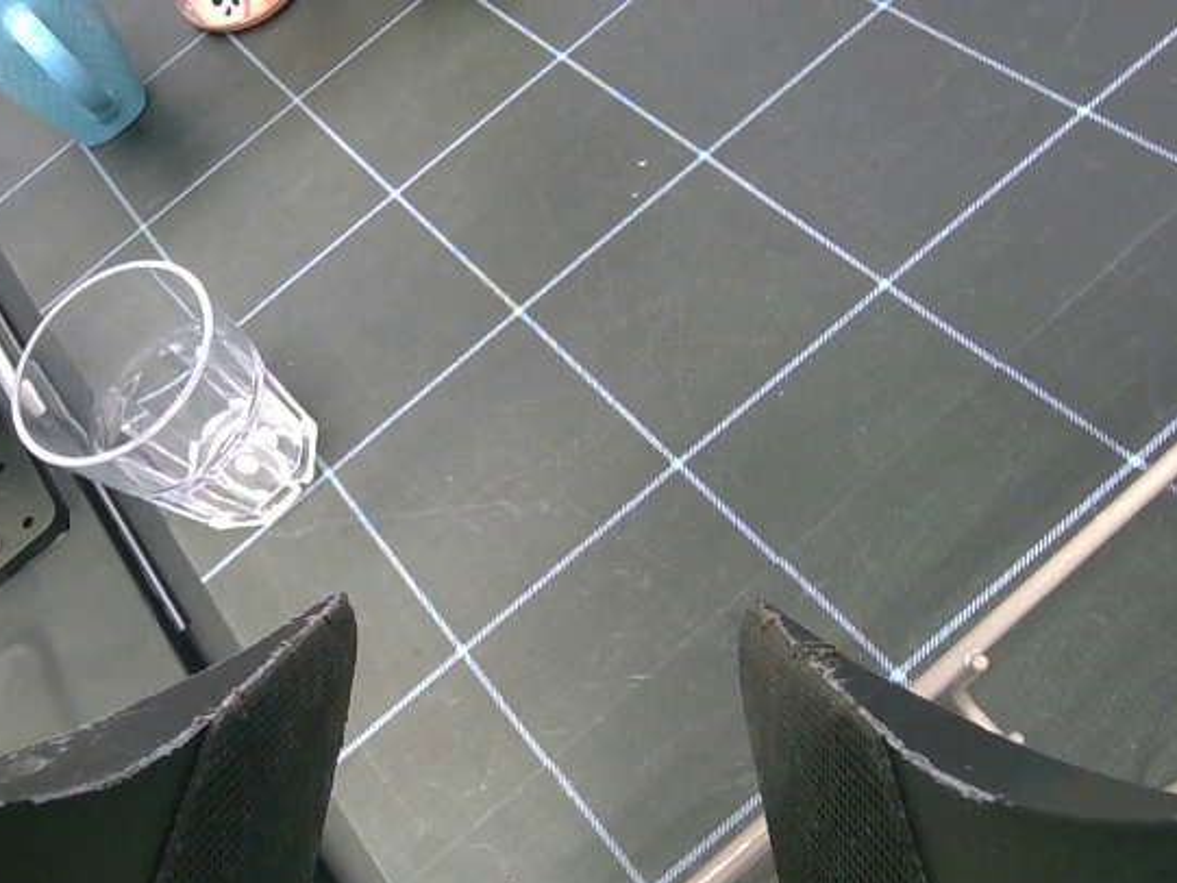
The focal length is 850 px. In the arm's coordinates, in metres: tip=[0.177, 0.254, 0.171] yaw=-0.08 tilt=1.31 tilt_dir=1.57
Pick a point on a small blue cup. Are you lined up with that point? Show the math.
Small blue cup: at (51, 55)
Spot straight below the gripper: (675, 759)
Error right in the image ≈ -0.273 m
Error up in the image ≈ 0.328 m
Image right, in the arm's axes = (cos(yaw), sin(yaw)) = (cos(-0.08), sin(-0.08)) = (0.997, -0.080)
Image up, in the arm's axes = (-sin(yaw), cos(yaw)) = (0.080, 0.997)
Move = error right · image right + error up · image up = -0.273 · (0.997, -0.080) + 0.328 · (0.080, 0.997) = (-0.246, 0.349) m
Target = tip + move = (0.177, 0.254) + (-0.246, 0.349) = (-0.069, 0.603) m
Distance to move = √((-0.246)² + 0.349²) = 0.427 m
Lined up (within 0.02 m)? 0.427 ≥ 0.02, so no
